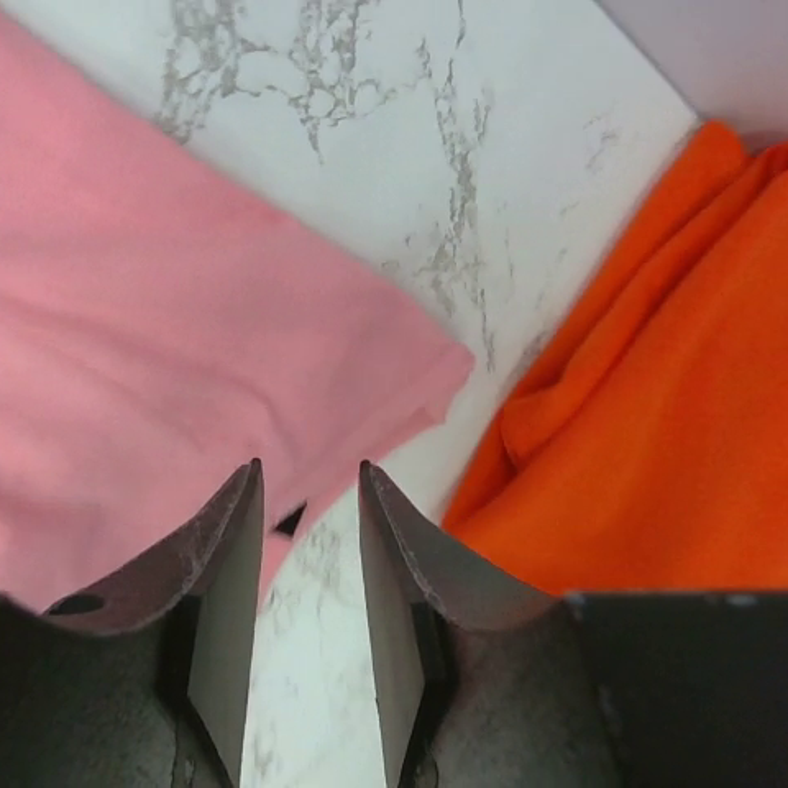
### Need the left-right offset of the pink cloth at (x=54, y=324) wrt the fingertips.
8.0 cm to the left

### Relative to my fingertips, how far to the side is the orange t-shirt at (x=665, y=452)?
13.2 cm to the right

### The orange t-shirt: how far in front of the fingers, along the direction the hand points?
5.6 cm

### How far forward must the end effector still travel before its fingertips draw even with the pink cloth?
6.7 cm

